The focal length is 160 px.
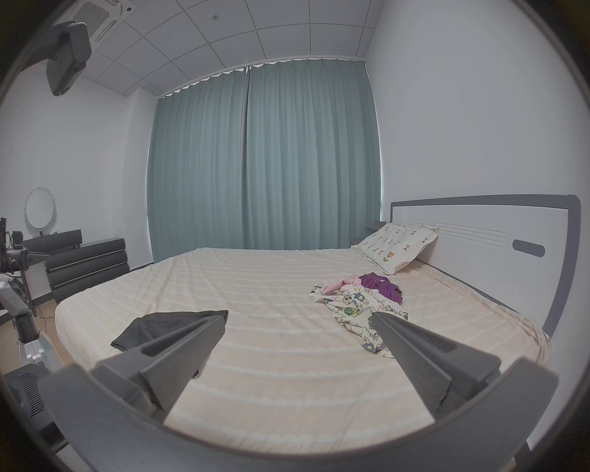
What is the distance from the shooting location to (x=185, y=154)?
1817mm

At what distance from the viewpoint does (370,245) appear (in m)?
1.26

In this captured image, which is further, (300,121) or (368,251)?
(300,121)

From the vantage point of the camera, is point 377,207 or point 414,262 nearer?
point 414,262

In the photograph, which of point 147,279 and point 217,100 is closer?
point 147,279

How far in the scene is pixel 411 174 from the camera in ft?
3.55

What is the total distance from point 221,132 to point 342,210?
1810 millimetres

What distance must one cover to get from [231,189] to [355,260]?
1.58 m

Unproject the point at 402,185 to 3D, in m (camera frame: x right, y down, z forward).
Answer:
(0.948, -0.446, 1.226)

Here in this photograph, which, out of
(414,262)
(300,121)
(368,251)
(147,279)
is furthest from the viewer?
(300,121)

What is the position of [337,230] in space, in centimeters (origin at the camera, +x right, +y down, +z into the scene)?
(48.7, -6.1, 183.5)

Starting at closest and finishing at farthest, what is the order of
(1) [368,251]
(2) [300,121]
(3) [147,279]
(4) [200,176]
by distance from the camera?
(3) [147,279], (1) [368,251], (2) [300,121], (4) [200,176]

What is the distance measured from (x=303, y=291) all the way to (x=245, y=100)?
2.31 m

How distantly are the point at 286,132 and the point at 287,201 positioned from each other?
2.720ft

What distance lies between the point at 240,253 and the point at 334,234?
105.7 cm

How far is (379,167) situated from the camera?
1661 mm

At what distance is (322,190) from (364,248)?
828 mm

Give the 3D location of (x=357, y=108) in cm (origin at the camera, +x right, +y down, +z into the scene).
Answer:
(75.6, -154.0, 157.5)

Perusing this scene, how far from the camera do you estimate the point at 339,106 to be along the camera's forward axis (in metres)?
1.60

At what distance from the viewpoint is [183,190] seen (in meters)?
1.89

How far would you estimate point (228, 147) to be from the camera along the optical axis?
5.815 feet

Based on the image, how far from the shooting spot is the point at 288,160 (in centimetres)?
174.8

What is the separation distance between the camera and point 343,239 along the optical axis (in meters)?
1.86
